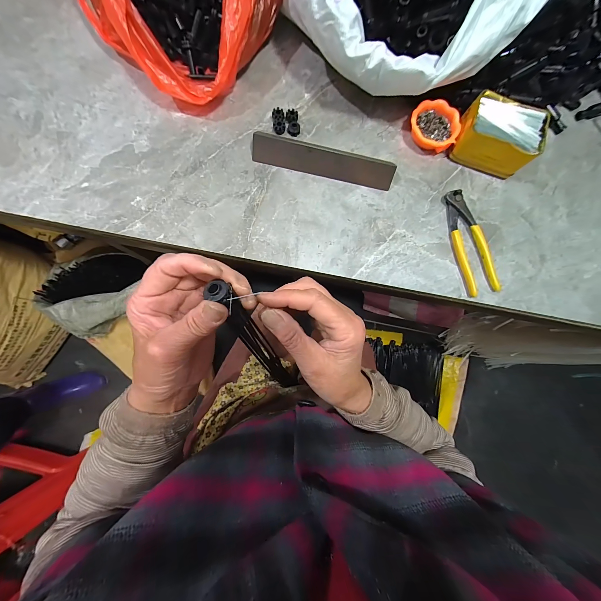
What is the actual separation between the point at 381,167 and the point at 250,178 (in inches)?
7.95

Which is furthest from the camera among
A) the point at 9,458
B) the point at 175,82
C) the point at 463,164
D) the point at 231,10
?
the point at 9,458

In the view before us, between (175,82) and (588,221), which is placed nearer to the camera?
(175,82)

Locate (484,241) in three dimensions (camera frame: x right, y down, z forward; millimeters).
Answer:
(283, -91, 396)

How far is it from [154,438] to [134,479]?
5.1cm

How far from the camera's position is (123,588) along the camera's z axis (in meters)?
0.152

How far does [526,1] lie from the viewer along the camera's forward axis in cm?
32.7

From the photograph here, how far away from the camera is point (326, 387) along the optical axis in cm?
22.3

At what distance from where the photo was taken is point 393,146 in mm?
424

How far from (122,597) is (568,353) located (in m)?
0.921

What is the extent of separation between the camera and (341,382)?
0.223 metres

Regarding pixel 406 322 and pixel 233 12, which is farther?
pixel 406 322

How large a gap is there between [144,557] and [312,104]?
56.5 cm

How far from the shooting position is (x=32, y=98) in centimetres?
38.8

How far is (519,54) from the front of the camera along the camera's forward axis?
0.432 m

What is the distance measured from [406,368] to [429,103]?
0.939 metres

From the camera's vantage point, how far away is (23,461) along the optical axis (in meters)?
0.899

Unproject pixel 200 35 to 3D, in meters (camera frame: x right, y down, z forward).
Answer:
(-0.151, -0.399, 0.387)

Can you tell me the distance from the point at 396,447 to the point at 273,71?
0.573 meters

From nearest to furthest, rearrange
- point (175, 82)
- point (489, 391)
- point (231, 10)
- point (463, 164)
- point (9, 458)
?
1. point (231, 10)
2. point (175, 82)
3. point (463, 164)
4. point (9, 458)
5. point (489, 391)

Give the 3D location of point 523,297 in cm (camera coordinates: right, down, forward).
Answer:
(34.9, -0.4, 40.3)

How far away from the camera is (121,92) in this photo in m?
0.400
